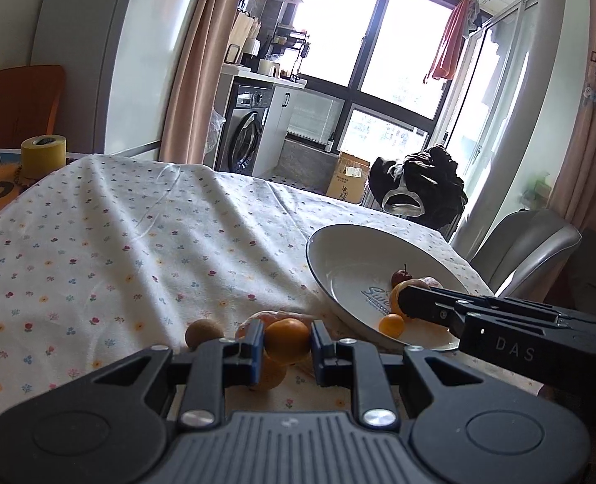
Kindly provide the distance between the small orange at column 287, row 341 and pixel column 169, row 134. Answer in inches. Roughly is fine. 47 in.
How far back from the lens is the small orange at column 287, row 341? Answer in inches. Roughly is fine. 5 in.
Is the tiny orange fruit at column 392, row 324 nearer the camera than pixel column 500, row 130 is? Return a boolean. True
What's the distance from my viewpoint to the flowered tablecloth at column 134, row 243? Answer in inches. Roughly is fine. 11 in.
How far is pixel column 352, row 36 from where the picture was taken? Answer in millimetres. 2376 mm.
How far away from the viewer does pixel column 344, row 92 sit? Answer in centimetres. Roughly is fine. 259 cm.
